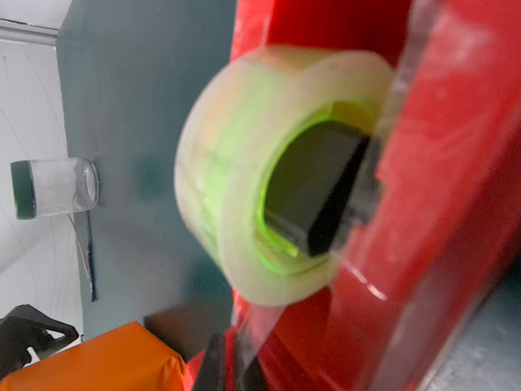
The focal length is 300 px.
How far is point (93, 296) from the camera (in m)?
0.59
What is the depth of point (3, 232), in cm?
69.8
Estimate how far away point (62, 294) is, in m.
0.80
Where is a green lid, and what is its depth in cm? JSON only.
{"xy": [24, 190], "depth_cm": 42.9}
